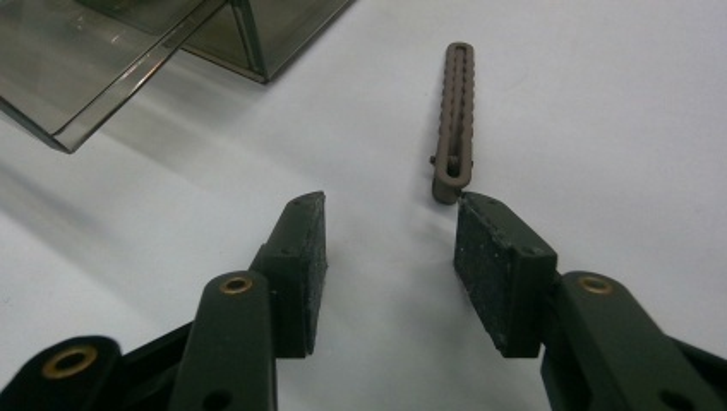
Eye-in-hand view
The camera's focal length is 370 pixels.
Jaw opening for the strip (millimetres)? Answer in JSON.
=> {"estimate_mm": 11}
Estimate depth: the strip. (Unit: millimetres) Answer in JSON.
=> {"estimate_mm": 125}
